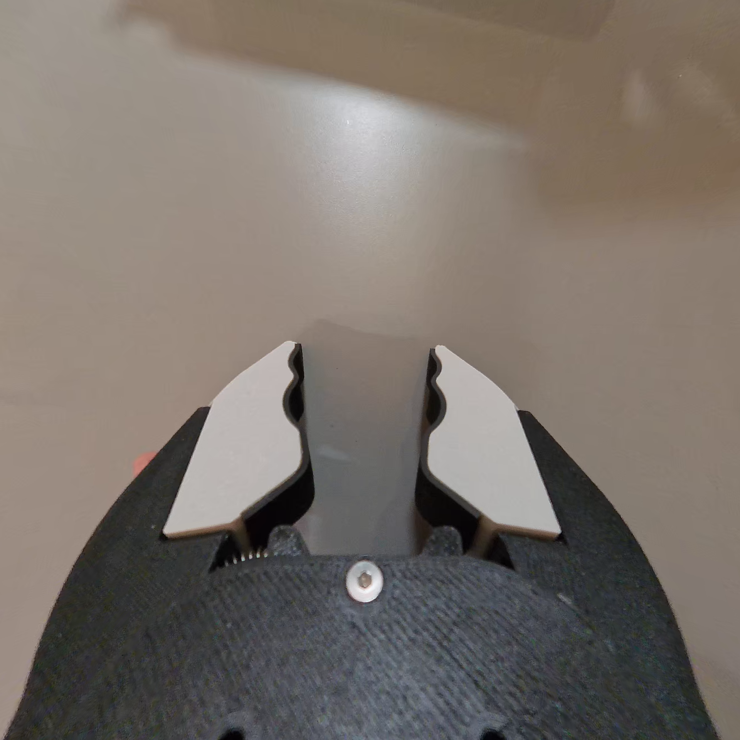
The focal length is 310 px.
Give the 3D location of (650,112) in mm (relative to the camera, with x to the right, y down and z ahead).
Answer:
(158, -146, 176)

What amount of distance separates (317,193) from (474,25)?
5.61 inches

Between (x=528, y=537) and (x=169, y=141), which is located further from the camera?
(x=169, y=141)

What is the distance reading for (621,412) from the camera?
5.76 inches

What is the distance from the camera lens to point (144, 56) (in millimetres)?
168

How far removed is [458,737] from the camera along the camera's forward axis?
36mm

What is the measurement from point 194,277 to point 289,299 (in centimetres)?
4.7

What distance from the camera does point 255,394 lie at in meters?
0.096

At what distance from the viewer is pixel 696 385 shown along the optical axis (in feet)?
0.492

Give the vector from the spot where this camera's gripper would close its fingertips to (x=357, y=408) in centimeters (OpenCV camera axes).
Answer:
(-0.4, 2.7, -0.2)

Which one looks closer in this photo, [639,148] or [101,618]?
[101,618]

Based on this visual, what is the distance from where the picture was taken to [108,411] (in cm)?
13.7

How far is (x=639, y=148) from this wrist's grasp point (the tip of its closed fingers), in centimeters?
19.0

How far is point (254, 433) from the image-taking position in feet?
0.271

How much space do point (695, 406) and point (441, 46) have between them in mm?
234

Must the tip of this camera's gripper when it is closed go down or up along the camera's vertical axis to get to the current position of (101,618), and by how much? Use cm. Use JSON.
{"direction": "down", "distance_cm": 4.9}

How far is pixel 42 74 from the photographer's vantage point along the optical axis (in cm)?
16.3

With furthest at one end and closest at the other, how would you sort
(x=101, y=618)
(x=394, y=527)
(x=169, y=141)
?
(x=169, y=141) → (x=394, y=527) → (x=101, y=618)

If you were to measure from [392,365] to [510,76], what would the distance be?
0.181 metres

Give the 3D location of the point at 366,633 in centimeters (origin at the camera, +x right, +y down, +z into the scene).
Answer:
(-0.1, 3.8, 4.4)

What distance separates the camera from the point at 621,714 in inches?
1.50

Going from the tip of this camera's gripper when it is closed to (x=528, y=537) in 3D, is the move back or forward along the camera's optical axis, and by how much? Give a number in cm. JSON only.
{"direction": "back", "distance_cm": 8.4}

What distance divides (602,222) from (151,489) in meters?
0.221

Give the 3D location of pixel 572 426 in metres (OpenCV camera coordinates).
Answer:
(0.094, 0.026, 0.144)

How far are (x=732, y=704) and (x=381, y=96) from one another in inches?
12.71

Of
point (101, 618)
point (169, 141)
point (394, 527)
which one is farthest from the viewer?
point (169, 141)

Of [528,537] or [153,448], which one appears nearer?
[528,537]
